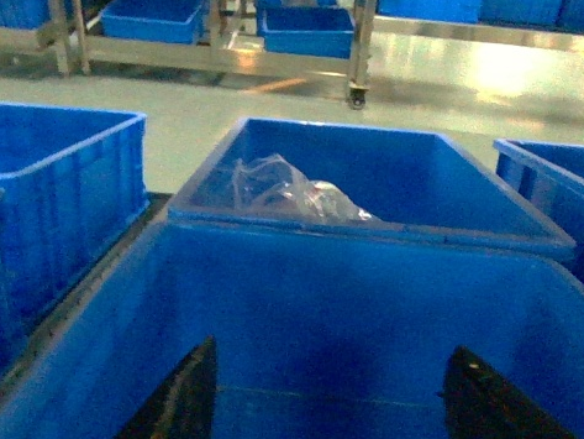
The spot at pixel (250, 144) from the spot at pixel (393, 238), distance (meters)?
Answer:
about 0.471 meters
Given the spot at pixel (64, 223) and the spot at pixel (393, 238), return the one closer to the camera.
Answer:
the spot at pixel (393, 238)
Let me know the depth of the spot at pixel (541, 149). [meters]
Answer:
about 0.840 meters
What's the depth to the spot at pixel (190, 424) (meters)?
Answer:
about 0.081 meters
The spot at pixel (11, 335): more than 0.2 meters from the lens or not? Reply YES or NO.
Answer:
YES
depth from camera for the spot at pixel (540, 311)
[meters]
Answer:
about 0.371 meters
